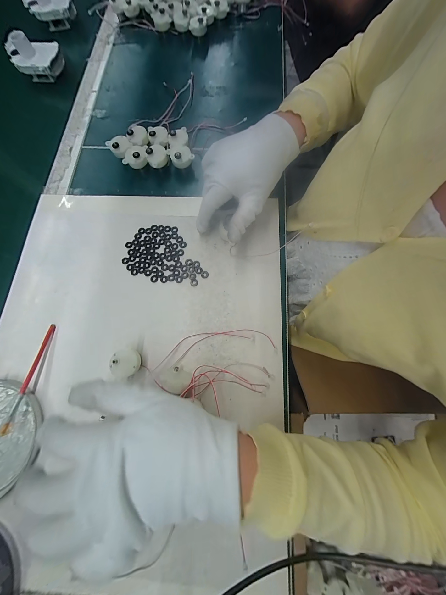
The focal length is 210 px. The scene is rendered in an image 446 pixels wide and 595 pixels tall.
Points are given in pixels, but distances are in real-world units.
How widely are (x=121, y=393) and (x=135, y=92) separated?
50.7cm

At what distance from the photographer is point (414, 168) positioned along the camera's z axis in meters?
0.146

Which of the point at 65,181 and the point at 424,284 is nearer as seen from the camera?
the point at 424,284

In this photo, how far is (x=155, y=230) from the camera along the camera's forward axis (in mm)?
305

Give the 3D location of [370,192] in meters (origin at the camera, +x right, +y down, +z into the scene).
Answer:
(0.127, -0.091, 0.174)

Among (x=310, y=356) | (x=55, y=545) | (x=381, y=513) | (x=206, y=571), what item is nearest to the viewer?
(x=55, y=545)

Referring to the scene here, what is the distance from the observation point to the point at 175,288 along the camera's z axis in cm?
28.6

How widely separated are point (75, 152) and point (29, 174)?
567mm

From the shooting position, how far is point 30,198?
2.382 feet

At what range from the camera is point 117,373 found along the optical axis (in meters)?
0.237

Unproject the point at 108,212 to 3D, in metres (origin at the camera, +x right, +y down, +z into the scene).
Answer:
(-0.179, -0.134, 0.317)

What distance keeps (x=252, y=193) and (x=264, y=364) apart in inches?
8.24

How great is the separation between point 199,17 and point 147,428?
2.188 ft

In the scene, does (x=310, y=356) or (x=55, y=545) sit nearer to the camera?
(x=55, y=545)

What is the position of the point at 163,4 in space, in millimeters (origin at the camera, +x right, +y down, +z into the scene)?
(-116, -566, 375)

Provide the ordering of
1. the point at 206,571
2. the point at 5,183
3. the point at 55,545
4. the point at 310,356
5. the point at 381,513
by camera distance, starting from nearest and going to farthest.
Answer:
the point at 55,545 < the point at 381,513 < the point at 206,571 < the point at 310,356 < the point at 5,183

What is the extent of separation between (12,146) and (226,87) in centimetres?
71.5

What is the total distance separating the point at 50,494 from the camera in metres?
0.146

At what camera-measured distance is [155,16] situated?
1.239 ft

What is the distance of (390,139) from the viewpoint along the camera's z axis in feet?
0.510

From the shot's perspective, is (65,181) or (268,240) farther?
(65,181)

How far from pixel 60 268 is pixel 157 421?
0.878ft

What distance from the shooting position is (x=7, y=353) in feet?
0.896
